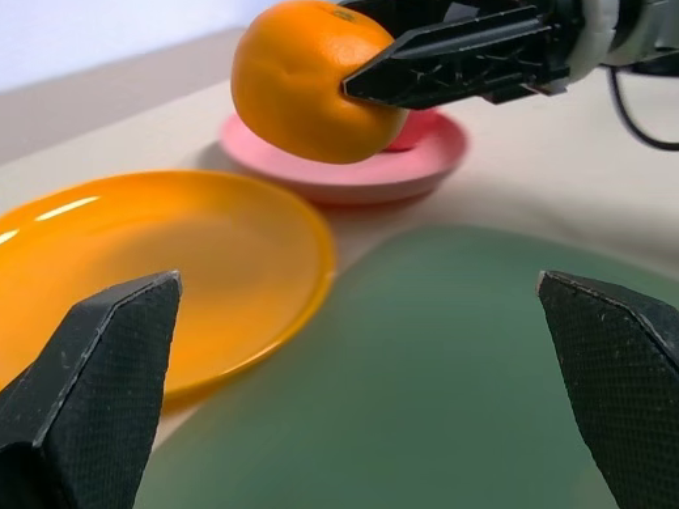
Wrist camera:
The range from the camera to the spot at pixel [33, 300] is 0.260 m.
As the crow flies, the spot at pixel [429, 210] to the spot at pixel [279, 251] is 0.115 m.
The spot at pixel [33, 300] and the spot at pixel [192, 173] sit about 0.133 m from each other.
